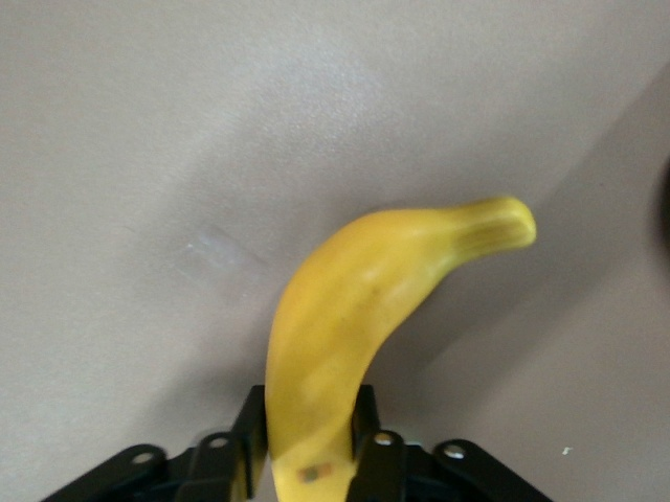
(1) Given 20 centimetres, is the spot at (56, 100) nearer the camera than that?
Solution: yes
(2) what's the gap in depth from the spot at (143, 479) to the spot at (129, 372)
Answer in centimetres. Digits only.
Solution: 6.2
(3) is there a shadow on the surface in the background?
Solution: yes, there are darker shadows across the pale surface.
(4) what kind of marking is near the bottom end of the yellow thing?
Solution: there's a small reddish-brown smudge or patch on it.
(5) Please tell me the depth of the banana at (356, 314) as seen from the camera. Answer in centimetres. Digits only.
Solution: 12.6
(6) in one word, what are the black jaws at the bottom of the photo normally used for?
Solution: gripping
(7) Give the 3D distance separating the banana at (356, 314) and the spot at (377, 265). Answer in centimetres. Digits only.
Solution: 1.7
